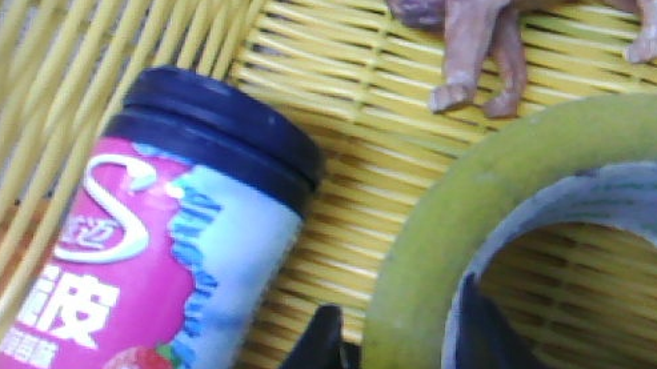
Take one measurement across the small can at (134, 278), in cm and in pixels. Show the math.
True size ≈ 4.2 cm
Opposite edges: (58, 239), (244, 335)
Apparent size = √((244 − 58)² + (335 − 239)²) = 209 px
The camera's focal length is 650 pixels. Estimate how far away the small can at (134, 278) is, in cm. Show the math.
Distance from the camera = focal length × true size / apparent size = 650 × 4.2 / 209 = 13.1 cm
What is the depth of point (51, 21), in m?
0.15
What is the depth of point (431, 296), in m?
0.10
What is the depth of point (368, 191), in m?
0.18
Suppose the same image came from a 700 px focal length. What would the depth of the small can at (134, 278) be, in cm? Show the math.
Distance from the camera = focal length × true size / apparent size = 700 × 4.2 / 209 = 14.1 cm
